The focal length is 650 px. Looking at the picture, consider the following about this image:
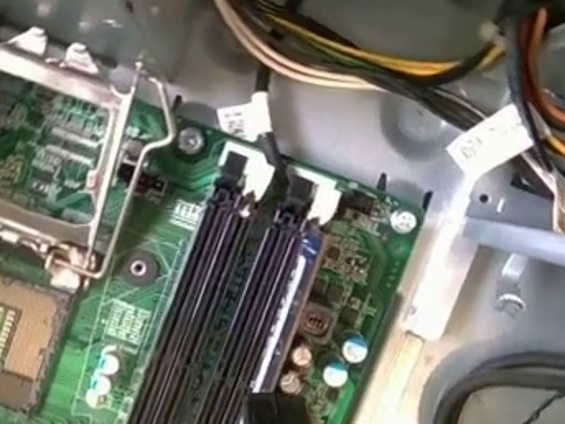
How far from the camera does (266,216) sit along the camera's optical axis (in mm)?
203

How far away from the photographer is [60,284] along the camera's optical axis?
202mm

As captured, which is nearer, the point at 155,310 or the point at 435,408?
the point at 155,310

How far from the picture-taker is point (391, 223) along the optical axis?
8.31 inches

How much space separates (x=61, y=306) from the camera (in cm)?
20.0

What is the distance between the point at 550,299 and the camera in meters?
0.234

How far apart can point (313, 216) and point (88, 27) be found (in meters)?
0.085

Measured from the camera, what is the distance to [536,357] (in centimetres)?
22.7

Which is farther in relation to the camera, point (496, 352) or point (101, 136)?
point (496, 352)

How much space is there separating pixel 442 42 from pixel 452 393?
11.8 centimetres

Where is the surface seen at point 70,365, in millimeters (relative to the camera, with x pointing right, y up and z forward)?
(-69, -50, 205)

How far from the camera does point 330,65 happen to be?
0.206 meters

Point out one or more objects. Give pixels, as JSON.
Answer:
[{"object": "cable tag", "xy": [491, 139]}]

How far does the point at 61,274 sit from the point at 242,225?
0.196 ft

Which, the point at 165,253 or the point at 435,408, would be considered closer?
the point at 165,253

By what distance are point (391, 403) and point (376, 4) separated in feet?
0.445

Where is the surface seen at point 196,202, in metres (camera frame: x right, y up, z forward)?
(-0.027, 0.003, 0.206)

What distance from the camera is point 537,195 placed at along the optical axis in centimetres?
22.0
